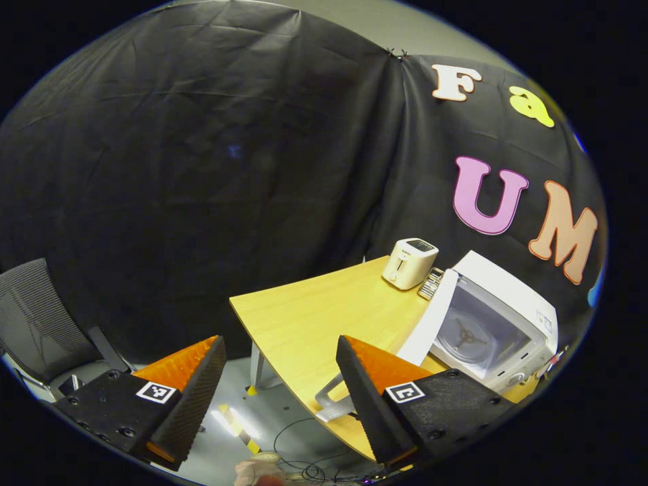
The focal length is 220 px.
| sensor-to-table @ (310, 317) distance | 506 millimetres |
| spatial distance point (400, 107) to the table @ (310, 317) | 1114 millimetres |
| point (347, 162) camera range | 775 millimetres |
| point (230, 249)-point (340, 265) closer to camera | point (230, 249) |
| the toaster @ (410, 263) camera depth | 701 millimetres |
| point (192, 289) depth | 601 millimetres |
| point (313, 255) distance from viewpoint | 850 millimetres |
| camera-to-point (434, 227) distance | 880 millimetres |
